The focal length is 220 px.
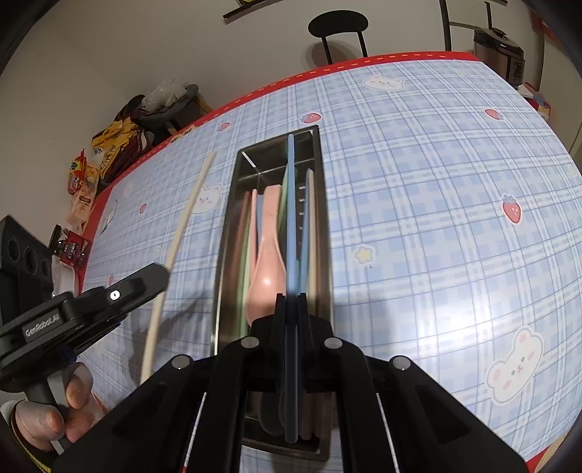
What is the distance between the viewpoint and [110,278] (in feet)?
1.127

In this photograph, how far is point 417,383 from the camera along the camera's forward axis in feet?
0.175

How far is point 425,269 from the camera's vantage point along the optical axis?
15.4cm

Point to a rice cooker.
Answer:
[500, 47]

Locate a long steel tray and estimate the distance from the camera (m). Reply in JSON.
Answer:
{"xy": [226, 233], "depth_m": 0.197}

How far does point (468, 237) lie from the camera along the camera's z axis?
0.477ft

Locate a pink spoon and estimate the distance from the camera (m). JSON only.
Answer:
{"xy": [266, 265], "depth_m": 0.187}

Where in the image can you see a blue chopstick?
[291, 203]

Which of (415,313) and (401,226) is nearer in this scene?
(415,313)

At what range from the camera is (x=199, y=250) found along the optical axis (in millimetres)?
259

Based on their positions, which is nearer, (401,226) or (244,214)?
(401,226)

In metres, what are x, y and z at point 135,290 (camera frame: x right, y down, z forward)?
(-0.095, 0.030, 0.113)

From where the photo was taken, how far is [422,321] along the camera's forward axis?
140mm

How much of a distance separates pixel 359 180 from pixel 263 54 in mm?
1063

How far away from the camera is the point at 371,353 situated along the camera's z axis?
0.147 meters

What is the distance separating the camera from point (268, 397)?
5.73 inches

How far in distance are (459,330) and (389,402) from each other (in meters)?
0.117

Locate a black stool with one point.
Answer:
[336,26]

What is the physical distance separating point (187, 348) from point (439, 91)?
0.473 metres

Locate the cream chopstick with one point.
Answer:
(181, 233)

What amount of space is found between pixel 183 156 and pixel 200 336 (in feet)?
1.121

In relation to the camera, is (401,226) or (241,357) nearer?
(241,357)

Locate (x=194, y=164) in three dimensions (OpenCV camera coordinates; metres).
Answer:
(-0.166, -0.136, 0.352)
